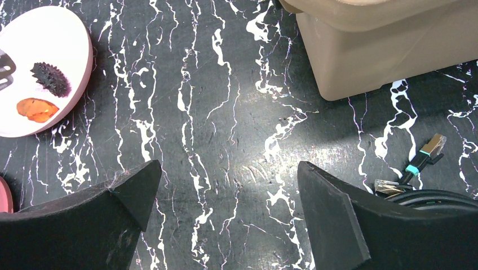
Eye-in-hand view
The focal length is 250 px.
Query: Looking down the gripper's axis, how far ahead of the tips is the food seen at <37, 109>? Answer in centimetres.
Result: 16.3 centimetres
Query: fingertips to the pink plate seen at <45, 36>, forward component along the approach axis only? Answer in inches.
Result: 11.0 inches
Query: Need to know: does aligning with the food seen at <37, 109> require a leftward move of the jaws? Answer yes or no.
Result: Yes
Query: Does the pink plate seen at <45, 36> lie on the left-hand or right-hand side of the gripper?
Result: Left
